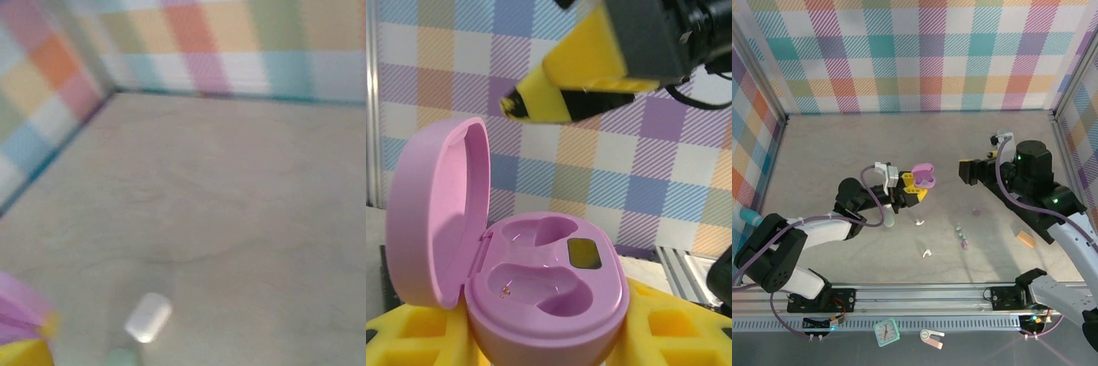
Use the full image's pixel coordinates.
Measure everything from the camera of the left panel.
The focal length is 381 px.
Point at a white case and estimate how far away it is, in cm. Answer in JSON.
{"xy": [148, 316], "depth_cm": 45.6}
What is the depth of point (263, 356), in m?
0.405
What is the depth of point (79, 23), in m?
0.801
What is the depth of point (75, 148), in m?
0.791
